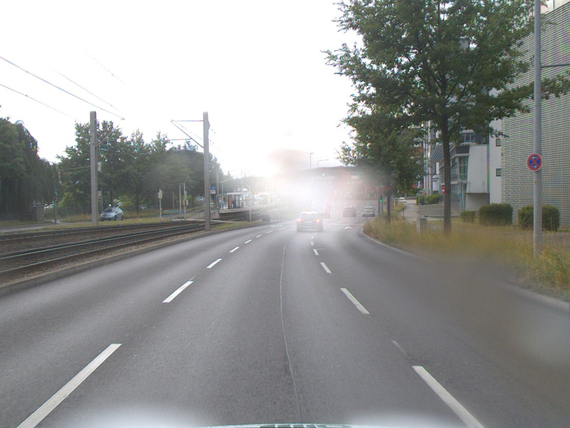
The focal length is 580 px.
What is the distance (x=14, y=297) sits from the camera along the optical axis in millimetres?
9827

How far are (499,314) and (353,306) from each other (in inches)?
88.7

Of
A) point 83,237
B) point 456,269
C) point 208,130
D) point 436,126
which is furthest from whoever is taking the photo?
point 208,130

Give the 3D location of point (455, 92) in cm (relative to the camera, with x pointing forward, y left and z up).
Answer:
(2379, -702, 478)

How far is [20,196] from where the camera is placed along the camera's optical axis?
62.1m

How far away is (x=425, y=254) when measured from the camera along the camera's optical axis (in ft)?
62.0

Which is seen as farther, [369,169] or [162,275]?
[369,169]

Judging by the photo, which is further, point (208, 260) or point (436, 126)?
point (436, 126)

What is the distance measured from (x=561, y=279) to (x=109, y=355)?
807 centimetres

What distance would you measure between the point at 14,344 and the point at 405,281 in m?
8.74

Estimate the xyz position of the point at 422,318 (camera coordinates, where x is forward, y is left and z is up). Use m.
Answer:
(8.53, -2.03, -1.47)

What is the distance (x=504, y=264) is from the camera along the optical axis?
13.2 meters

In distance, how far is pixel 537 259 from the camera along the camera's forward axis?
43.5 feet

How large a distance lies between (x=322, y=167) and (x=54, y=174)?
30.0 metres

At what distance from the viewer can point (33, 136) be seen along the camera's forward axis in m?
59.0

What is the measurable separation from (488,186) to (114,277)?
7243cm

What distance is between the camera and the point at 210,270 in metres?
14.8

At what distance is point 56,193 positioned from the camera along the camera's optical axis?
6071 centimetres

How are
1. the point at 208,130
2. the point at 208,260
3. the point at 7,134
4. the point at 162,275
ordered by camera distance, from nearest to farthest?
the point at 162,275
the point at 208,260
the point at 208,130
the point at 7,134

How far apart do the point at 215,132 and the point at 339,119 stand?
21867 mm

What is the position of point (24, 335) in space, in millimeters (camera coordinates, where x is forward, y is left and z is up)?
(6952, 3171, -1411)

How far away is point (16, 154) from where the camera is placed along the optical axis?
168 feet

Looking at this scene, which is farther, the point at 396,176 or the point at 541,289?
the point at 396,176
